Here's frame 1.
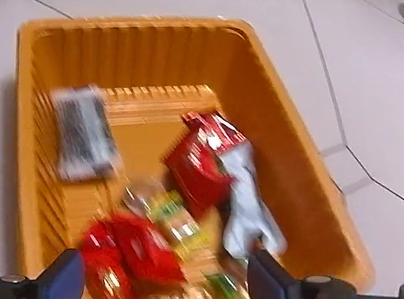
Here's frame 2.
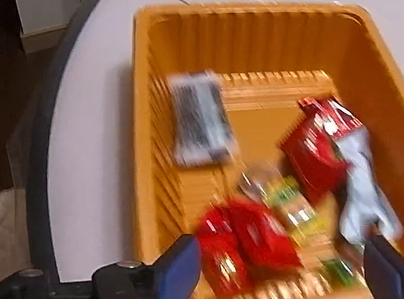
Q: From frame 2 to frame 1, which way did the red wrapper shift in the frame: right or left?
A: Left.
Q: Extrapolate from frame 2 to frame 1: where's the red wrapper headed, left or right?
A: Left.
